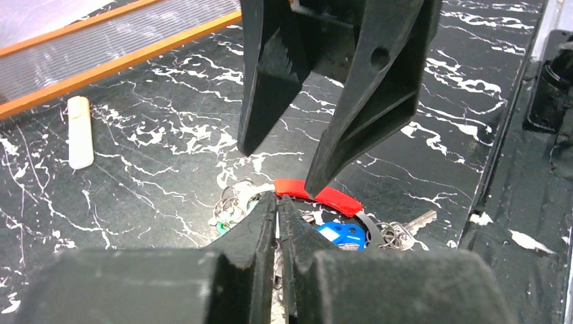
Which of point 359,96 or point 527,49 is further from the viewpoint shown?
point 527,49

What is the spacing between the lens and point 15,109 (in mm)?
356

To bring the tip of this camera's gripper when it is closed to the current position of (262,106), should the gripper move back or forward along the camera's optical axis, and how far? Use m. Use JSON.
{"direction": "forward", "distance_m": 0.030}

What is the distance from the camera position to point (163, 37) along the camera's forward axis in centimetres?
45.6

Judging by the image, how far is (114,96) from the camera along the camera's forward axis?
1.280ft

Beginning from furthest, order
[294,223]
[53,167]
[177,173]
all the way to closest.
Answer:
[53,167] → [177,173] → [294,223]

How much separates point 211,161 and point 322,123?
128mm

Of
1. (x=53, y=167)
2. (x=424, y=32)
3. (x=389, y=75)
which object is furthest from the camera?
(x=53, y=167)

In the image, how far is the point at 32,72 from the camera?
1.374 ft

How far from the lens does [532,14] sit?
0.422 metres

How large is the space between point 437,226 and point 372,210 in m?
0.054

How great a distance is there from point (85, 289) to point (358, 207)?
0.240m

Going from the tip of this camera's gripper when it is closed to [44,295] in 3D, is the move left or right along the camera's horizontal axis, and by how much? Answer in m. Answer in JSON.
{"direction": "left", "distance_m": 0.022}

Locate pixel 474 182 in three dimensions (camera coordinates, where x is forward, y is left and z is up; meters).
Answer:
(0.265, -0.177, -0.016)

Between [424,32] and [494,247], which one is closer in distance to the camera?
[424,32]

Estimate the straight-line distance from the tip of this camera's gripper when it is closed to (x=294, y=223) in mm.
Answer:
47

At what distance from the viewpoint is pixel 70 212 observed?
283mm

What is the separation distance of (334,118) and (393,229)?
0.145m

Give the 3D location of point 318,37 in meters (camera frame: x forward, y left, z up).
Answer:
(0.173, -0.022, 0.076)

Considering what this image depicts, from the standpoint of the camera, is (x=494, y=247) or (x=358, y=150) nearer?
(x=358, y=150)

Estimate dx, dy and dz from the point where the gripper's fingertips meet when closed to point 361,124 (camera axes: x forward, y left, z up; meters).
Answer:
(0.002, -0.044, 0.039)

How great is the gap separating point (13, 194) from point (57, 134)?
0.281 feet

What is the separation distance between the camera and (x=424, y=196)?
0.260 m

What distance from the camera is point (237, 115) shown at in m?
0.346

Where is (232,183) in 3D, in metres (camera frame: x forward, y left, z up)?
(0.286, 0.047, -0.019)

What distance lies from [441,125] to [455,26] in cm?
21.0

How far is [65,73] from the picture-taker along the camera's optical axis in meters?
0.412
